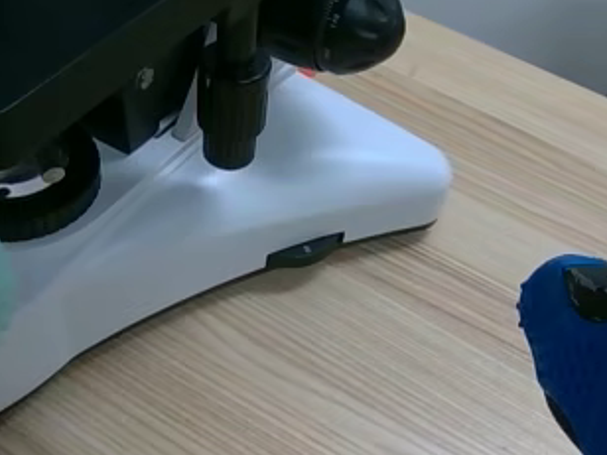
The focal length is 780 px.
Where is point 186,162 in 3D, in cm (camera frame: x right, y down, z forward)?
(-5.1, -2.8, 34.3)

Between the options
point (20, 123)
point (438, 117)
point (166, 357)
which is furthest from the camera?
point (438, 117)

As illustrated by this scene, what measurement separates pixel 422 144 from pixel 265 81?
140mm

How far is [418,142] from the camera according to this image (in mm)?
406

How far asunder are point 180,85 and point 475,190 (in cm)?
19.7

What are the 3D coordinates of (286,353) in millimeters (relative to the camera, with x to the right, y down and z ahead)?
(-8, 60, 364)

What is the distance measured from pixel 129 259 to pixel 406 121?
233 millimetres

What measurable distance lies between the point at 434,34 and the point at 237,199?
271 millimetres

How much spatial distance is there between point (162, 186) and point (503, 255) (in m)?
0.195

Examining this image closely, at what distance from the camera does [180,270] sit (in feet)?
1.119

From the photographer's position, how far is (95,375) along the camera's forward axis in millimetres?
345

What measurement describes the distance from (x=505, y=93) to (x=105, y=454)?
349 mm

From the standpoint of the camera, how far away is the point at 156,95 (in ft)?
1.076

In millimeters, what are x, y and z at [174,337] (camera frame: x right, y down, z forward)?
(-60, 52, 363)

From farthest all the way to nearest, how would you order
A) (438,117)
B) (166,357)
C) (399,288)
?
(438,117) > (399,288) > (166,357)

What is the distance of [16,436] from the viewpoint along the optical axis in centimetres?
32.1

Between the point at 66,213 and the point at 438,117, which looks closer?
the point at 66,213

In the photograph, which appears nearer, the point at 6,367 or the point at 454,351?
the point at 6,367

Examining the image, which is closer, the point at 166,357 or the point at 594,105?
the point at 166,357

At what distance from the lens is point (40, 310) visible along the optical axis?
0.973ft

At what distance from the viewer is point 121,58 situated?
8.36 inches

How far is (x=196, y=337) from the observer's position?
364mm

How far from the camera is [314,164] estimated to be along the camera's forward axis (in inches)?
14.66
